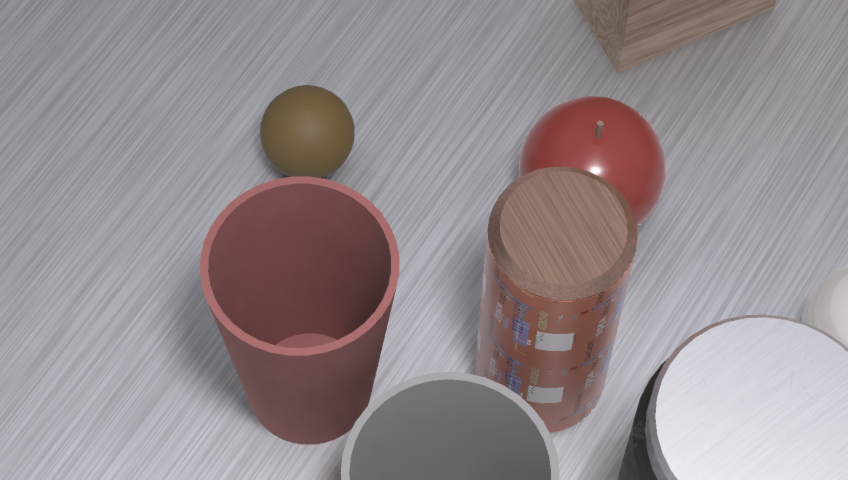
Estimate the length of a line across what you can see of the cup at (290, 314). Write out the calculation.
True size ~ 6.9 cm
Edge pixels: (224, 342), (399, 269)
Apparent size = sqrt((399 - 224)**2 + (342 - 269)**2) = 190 px
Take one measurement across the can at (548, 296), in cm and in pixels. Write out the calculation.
True size ~ 5.2 cm
Edge pixels: (483, 281), (620, 314)
Apparent size = sqrt((620 - 483)**2 + (314 - 281)**2) = 141 px
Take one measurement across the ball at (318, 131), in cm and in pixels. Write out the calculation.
True size ~ 3.9 cm
Edge pixels: (260, 131), (354, 131)
Apparent size = 354 - 260 = 94 px
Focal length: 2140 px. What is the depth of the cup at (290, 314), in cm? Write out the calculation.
Distance = focal length * true size / apparent size = 2140 * 6.9 / 190 = 77.7 cm
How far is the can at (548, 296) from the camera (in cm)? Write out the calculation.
Distance = focal length * true size / apparent size = 2140 * 5.2 / 141 = 78.9 cm
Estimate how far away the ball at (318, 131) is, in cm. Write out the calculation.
Distance = focal length * true size / apparent size = 2140 * 3.9 / 94 = 88.8 cm
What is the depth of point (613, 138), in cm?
86.0
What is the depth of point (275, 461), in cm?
85.5
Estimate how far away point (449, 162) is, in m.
0.918
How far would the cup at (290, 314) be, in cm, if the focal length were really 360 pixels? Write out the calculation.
Distance = focal length * true size / apparent size = 360 * 6.9 / 190 = 13.1 cm
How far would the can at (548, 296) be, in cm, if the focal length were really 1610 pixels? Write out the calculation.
Distance = focal length * true size / apparent size = 1610 * 5.2 / 141 = 59.4 cm
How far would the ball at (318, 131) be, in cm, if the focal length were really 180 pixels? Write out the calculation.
Distance = focal length * true size / apparent size = 180 * 3.9 / 94 = 7.5 cm
